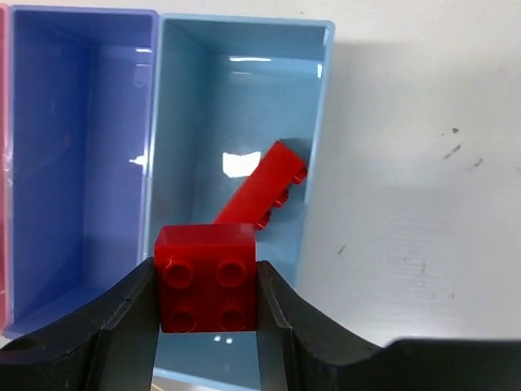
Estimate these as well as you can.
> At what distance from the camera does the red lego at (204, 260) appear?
12.8 centimeters
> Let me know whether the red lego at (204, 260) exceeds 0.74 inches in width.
Yep
